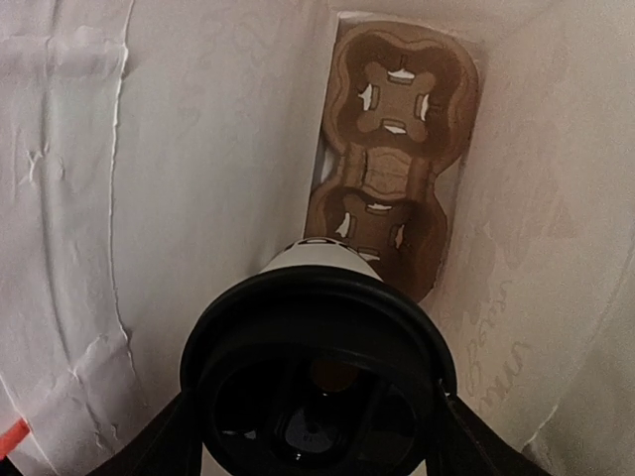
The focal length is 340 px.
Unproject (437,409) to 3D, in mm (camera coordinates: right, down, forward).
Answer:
(36, 48, 83)

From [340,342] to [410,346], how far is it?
2.1cm

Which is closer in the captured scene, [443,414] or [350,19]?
[443,414]

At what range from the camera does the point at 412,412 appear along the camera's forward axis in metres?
0.079

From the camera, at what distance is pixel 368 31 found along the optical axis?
0.243m

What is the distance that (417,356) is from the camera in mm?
83

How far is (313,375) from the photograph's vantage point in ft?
0.284

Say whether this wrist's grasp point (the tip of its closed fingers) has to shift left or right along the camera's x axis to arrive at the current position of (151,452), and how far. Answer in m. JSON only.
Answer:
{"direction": "left", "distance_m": 0.036}

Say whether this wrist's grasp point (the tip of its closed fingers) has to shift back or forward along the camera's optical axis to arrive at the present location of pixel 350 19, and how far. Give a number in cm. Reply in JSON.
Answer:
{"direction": "forward", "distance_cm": 14.8}

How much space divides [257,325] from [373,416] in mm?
40

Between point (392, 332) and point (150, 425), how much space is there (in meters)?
0.066

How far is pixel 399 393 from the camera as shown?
0.079 meters

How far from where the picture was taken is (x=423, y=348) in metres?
0.089

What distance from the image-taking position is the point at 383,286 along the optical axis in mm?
90

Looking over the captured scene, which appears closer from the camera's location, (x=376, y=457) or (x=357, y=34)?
(x=376, y=457)

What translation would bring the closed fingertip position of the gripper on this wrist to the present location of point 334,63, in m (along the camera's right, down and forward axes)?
(0.019, -0.191, 0.160)

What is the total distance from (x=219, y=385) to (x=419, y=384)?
0.050 metres

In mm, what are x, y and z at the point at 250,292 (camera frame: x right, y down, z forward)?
(-16, 15, 90)

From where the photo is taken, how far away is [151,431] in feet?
0.220

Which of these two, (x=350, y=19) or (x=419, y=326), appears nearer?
(x=419, y=326)

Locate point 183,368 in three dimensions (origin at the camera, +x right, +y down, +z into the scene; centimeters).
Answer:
(-3.7, 3.9, 9.2)

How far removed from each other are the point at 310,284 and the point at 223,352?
0.028m

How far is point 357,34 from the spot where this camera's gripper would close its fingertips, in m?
0.267

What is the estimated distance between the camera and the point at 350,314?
85 millimetres

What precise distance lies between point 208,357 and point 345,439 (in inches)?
1.80
